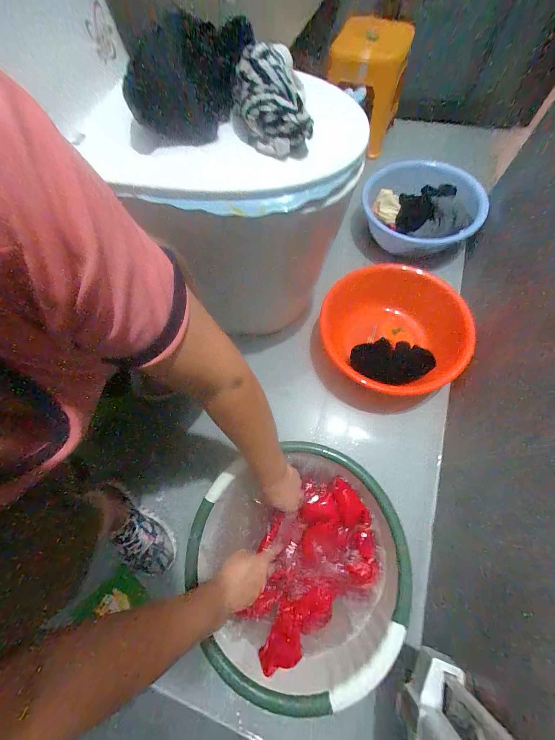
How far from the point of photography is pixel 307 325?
2.499 feet

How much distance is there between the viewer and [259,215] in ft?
1.273

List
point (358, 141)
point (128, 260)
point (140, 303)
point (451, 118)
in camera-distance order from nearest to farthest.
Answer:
1. point (128, 260)
2. point (140, 303)
3. point (358, 141)
4. point (451, 118)

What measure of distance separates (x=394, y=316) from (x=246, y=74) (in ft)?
1.880

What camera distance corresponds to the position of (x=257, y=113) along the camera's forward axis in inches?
14.67

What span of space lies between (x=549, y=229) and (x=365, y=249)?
45.2 centimetres

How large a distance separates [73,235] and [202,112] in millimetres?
378

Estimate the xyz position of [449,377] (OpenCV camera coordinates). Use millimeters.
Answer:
(358, 15, 549)

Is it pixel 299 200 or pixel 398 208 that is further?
pixel 398 208

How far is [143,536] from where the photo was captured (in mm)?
536

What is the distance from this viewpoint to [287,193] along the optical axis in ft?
1.282

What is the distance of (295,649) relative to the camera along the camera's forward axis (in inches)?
17.35

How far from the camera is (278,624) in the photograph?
0.458m

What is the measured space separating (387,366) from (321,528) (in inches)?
15.43

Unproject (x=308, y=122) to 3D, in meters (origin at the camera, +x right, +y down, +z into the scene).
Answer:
(0.044, -0.350, 0.373)

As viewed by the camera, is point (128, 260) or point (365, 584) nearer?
point (128, 260)

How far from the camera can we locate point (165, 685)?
0.486 meters

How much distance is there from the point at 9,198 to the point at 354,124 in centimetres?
65.3

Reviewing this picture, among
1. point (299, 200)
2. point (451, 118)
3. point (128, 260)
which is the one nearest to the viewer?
point (128, 260)

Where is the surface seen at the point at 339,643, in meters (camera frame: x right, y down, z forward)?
(0.105, 0.460, 0.444)

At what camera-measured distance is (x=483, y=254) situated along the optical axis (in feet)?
2.679

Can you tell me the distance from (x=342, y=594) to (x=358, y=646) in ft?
0.228

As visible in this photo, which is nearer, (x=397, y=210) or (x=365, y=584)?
(x=365, y=584)
